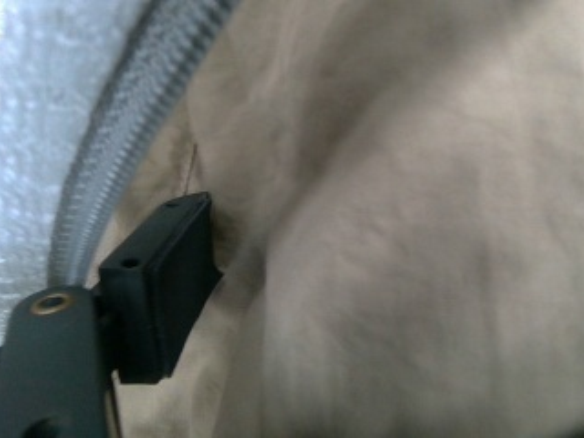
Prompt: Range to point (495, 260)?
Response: 6.2 cm

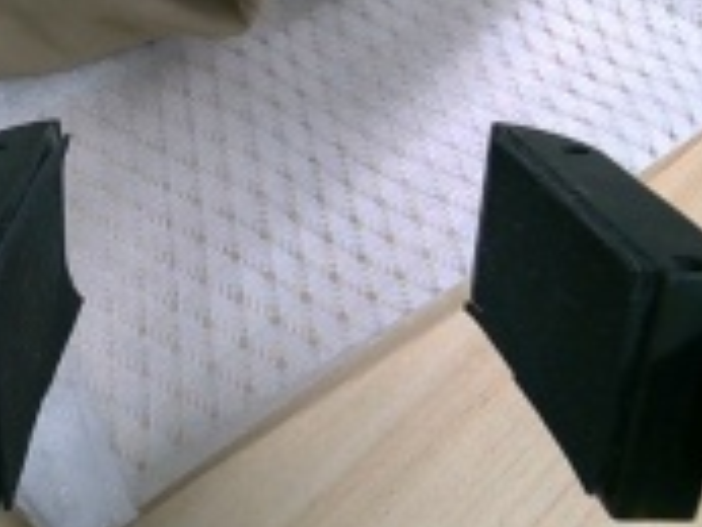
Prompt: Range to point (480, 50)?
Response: 18.5 cm

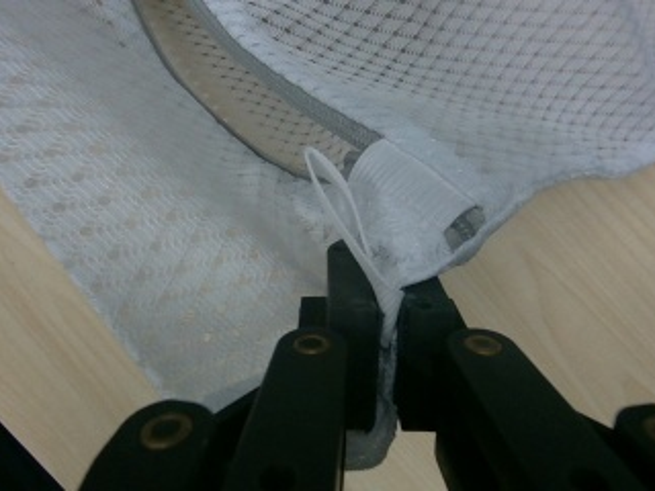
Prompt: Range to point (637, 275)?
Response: 23.0 cm

